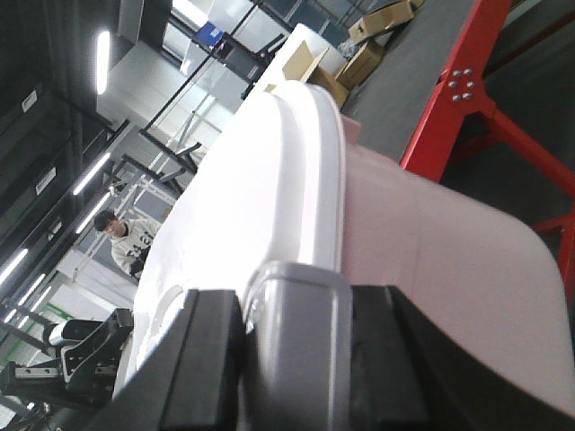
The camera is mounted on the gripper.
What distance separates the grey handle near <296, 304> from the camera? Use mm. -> 96
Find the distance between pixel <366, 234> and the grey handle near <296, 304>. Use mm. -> 43
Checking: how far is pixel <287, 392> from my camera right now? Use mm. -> 86
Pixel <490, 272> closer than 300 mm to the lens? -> yes
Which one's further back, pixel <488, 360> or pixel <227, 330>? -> pixel <488, 360>
